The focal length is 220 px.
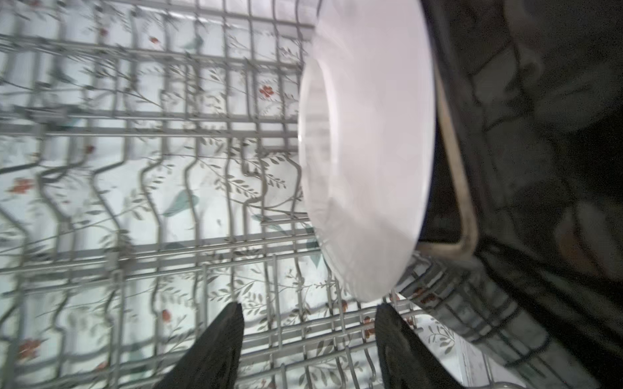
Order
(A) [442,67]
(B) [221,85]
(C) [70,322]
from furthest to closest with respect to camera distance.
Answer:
(B) [221,85], (C) [70,322], (A) [442,67]

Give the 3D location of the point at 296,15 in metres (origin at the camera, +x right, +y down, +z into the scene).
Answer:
(-0.019, -0.219, 0.288)

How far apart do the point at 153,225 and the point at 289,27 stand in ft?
0.881

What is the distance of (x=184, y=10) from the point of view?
249mm

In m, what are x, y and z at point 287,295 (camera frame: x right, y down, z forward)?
(-0.023, 0.090, 0.213)

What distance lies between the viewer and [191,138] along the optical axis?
22.0cm

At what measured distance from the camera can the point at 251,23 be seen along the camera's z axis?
27.1 cm

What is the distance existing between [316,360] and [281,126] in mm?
221

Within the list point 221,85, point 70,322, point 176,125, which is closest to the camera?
point 70,322

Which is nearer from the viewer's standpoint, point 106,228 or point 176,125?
point 106,228

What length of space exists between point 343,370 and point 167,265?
7.22 inches

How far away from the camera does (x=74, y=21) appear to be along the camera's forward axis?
21.3 cm

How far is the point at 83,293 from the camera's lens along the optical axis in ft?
0.567

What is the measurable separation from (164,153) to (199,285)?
119 millimetres

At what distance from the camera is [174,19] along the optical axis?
0.243 m

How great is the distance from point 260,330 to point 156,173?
164 millimetres

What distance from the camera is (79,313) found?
0.557 feet

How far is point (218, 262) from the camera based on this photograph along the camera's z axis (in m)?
0.203

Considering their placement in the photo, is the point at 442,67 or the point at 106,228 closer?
the point at 442,67

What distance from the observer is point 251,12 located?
10.72 inches

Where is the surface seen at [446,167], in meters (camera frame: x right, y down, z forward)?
(0.038, -0.007, 0.062)

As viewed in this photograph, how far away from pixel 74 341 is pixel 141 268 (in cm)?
5.9

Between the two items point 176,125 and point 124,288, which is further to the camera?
point 176,125
